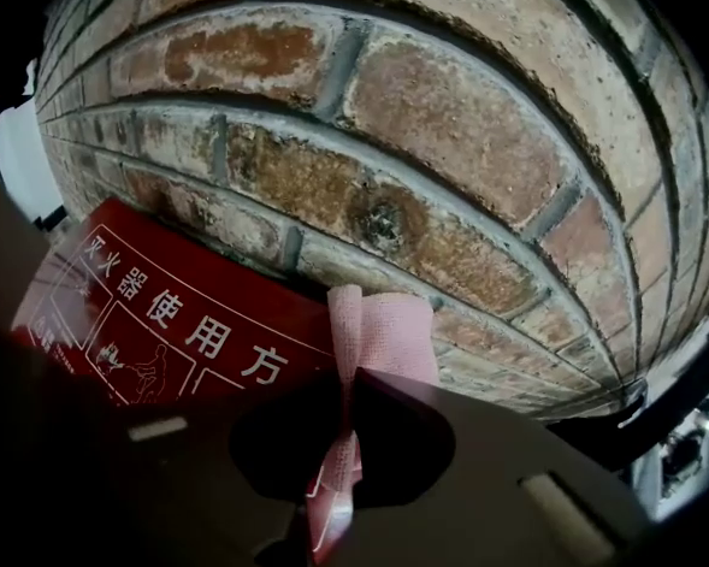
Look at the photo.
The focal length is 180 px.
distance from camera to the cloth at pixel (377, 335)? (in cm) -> Somewhere near 11.6 centimetres.
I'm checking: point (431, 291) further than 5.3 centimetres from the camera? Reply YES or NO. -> YES
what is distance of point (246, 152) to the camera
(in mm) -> It's about 82 millimetres away.
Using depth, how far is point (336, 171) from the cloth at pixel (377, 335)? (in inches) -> Roughly 3.9 inches.
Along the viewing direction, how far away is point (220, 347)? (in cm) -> It's 9.0 centimetres away.
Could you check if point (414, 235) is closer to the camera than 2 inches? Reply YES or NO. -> NO
